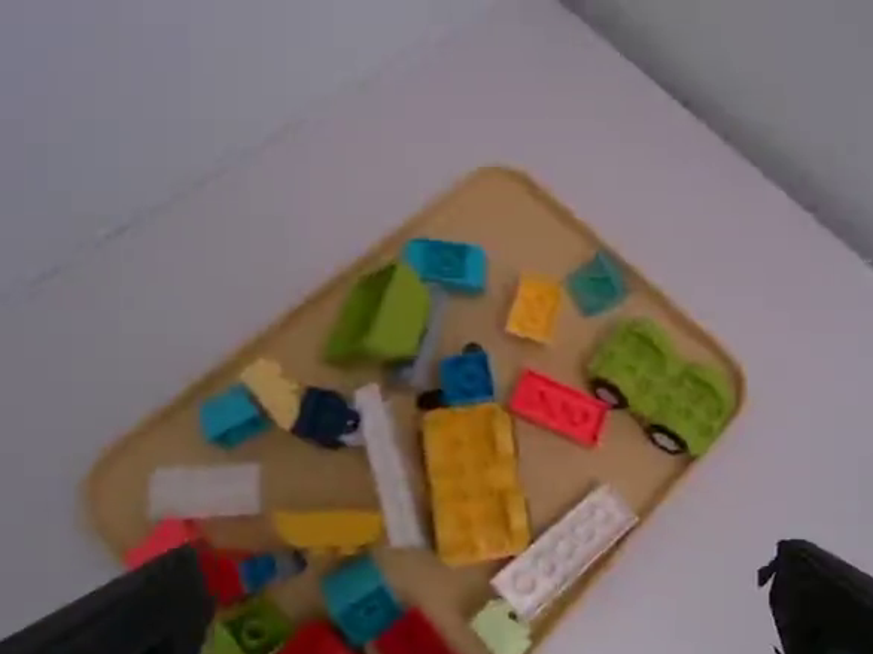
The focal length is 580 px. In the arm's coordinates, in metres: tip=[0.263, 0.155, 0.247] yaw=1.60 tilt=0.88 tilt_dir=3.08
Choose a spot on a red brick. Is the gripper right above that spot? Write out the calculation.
Red brick: at (557, 407)
Where the gripper would land: (443, 608)
Offset right in the picture ≈ 0.074 m
Offset up in the picture ≈ 0.126 m
Picture right, in the arm's axes = (cos(yaw), sin(yaw)) = (cos(1.60), sin(1.60)) = (-0.029, 1.000)
Picture up, in the arm's axes = (-sin(yaw), cos(yaw)) = (-1.000, -0.029)
Move = offset right * picture right + offset up * picture up = 0.074 * (-0.029, 1.000) + 0.126 * (-1.000, -0.029) = (-0.128, 0.070) m
Target = tip + move = (0.263, 0.155) + (-0.128, 0.070) = (0.135, 0.225) m
Length of the move = sqrt((-0.128)^2 + 0.070^2) = 0.146 m
Lined up (within 0.02 m)? 0.146 >= 0.02, so no
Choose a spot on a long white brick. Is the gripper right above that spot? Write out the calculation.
Long white brick: at (565, 548)
Where the gripper would land: (443, 608)
Offset right in the picture ≈ 0.075 m
Offset up in the picture ≈ 0.034 m
Picture right, in the arm's axes = (cos(yaw), sin(yaw)) = (cos(1.60), sin(1.60)) = (-0.029, 1.000)
Picture up, in the arm's axes = (-sin(yaw), cos(yaw)) = (-1.000, -0.029)
Move = offset right * picture right + offset up * picture up = 0.075 * (-0.029, 1.000) + 0.034 * (-1.000, -0.029) = (-0.036, 0.074) m
Target = tip + move = (0.263, 0.155) + (-0.036, 0.074) = (0.227, 0.229) m
Length of the move = sqrt((-0.036)^2 + 0.074^2) = 0.082 m
Lined up (within 0.02 m)? 0.082 >= 0.02, so no
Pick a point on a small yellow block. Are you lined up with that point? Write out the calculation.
Small yellow block: at (534, 310)
Where the gripper would land: (443, 608)
Offset right in the picture ≈ 0.057 m
Offset up in the picture ≈ 0.190 m
Picture right, in the arm's axes = (cos(yaw), sin(yaw)) = (cos(1.60), sin(1.60)) = (-0.029, 1.000)
Picture up, in the arm's axes = (-sin(yaw), cos(yaw)) = (-1.000, -0.029)
Move = offset right * picture right + offset up * picture up = 0.057 * (-0.029, 1.000) + 0.190 * (-1.000, -0.029) = (-0.192, 0.051) m
Target = tip + move = (0.263, 0.155) + (-0.192, 0.051) = (0.071, 0.206) m
Length of the move = sqrt((-0.192)^2 + 0.051^2) = 0.199 m
Lined up (within 0.02 m)? 0.199 >= 0.02, so no
